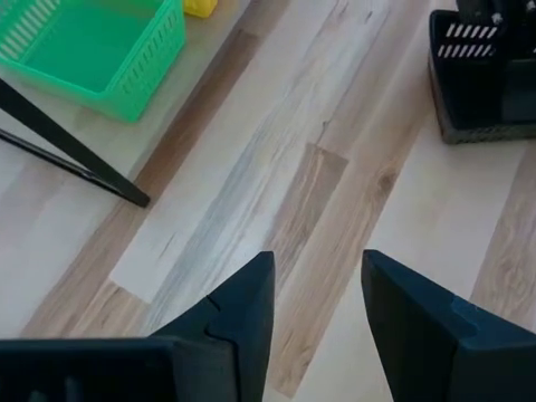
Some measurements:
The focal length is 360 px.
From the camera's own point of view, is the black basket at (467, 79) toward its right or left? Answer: Right.
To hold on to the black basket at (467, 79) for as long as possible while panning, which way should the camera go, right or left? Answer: Right.
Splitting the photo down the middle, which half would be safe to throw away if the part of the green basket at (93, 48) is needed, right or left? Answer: Right.
